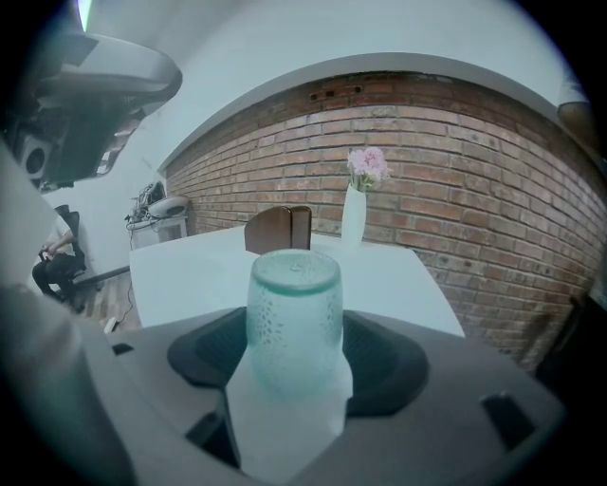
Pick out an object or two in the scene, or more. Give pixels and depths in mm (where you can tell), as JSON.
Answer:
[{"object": "brick wall", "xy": [455, 190]}, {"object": "counter", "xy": [190, 271], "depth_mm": 260}, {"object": "vase", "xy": [354, 218], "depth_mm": 418}, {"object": "holder", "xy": [281, 228], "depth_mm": 299}, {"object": "cup", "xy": [294, 304], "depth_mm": 70}]

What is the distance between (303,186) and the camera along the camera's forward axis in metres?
0.584

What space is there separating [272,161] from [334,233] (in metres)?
0.443

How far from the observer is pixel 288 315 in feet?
0.231

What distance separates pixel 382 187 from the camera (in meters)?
0.436

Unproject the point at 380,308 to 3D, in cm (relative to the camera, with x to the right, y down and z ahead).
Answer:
(11.6, 9.4, 17.5)

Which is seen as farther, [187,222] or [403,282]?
[187,222]

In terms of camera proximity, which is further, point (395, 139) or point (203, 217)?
point (203, 217)

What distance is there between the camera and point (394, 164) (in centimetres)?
39.8

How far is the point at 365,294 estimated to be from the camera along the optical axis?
0.685 feet

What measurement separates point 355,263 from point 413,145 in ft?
1.476

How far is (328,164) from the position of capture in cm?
50.9

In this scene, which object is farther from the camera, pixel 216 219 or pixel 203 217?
pixel 203 217

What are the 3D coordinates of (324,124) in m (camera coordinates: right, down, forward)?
(0.106, -0.471, 0.473)

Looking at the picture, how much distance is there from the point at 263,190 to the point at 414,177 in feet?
2.131

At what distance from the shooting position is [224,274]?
10.19 inches

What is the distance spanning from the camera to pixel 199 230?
115.0 cm

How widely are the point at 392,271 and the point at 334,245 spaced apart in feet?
0.673
